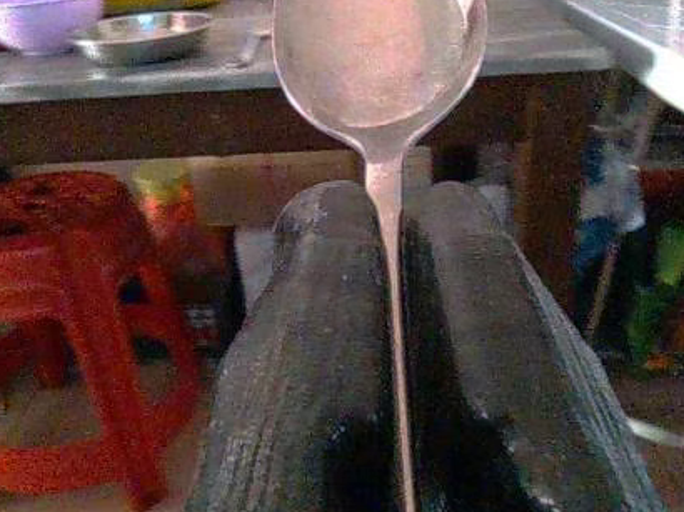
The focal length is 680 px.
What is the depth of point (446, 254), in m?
0.076
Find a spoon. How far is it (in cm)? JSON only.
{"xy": [381, 5], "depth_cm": 12.1}
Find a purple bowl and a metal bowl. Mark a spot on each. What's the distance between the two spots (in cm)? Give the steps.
Purple bowl: at (29, 20), depth: about 73.2 cm
Metal bowl: at (120, 50), depth: about 66.9 cm
Gap across the image: about 12.7 cm
Depth gap = 73.2 - 66.9 = 6.3 cm
Straight-line distance = sqrt(gap across the image^2 + depth gap^2) = sqrt(12.7^2 + 6.3^2) = 14.2 cm
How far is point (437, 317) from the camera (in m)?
0.069
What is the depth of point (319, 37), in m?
0.124
